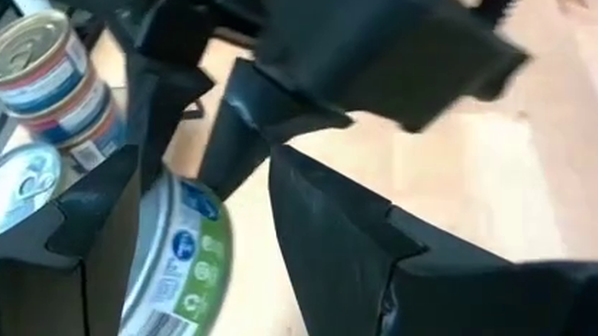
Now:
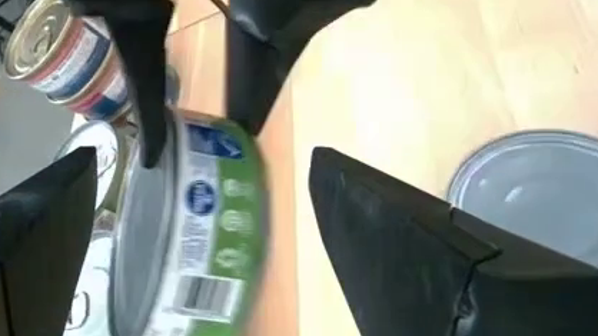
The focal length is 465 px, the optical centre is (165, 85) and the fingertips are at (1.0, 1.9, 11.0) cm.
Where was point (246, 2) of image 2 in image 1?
[248, 93]
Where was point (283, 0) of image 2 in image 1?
[281, 102]
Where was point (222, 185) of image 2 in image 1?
[201, 239]
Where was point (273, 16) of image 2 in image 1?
[269, 113]
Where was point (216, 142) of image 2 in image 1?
[200, 201]
